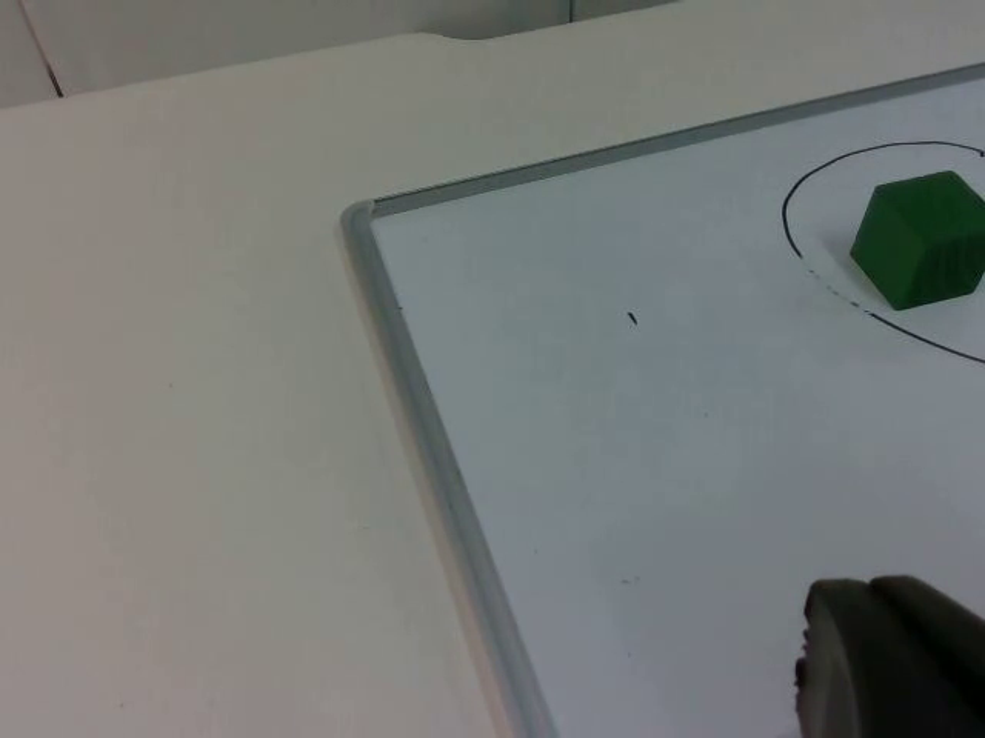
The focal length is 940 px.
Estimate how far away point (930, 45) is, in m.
0.707
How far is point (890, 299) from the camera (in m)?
0.522
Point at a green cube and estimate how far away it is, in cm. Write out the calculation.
Pixel: (921, 242)
Endpoints: (906, 178), (934, 303)
Size in the image = √((934 − 906)² + (303 − 178)²) = 128 px
Real size ≈ 6.9 cm
Depth = focal length × real size / size in the image = 940 × 6.9 / 128 = 50.7 cm
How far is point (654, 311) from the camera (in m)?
0.525
